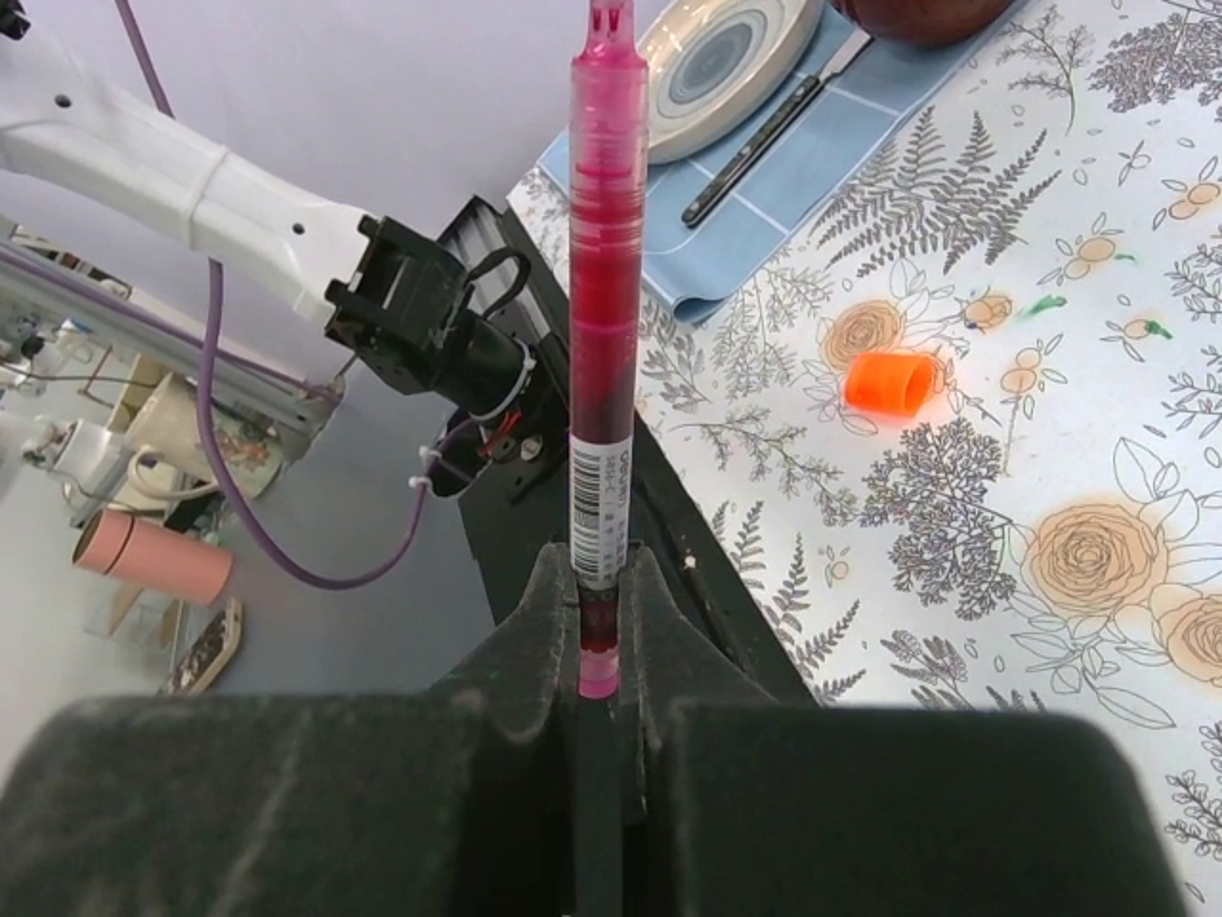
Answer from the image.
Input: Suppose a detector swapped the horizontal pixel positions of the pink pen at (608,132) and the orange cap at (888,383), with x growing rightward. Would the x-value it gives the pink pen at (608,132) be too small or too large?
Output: too large
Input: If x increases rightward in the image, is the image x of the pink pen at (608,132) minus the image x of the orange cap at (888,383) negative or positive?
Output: negative
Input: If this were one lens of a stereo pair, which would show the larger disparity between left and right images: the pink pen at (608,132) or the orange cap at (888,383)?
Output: the pink pen
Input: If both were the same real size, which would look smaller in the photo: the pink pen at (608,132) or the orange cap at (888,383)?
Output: the orange cap
